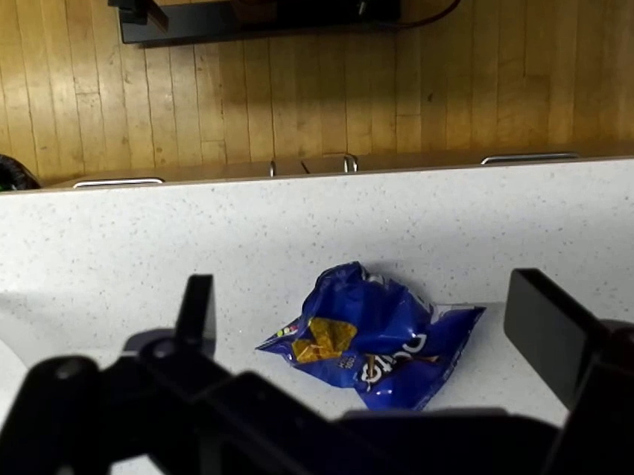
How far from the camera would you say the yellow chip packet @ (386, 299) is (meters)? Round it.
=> yellow chip packet not found
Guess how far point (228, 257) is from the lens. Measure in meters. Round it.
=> 0.47 metres
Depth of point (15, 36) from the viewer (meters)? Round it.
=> 1.23 metres
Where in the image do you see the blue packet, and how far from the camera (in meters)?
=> (373, 342), 0.44 metres
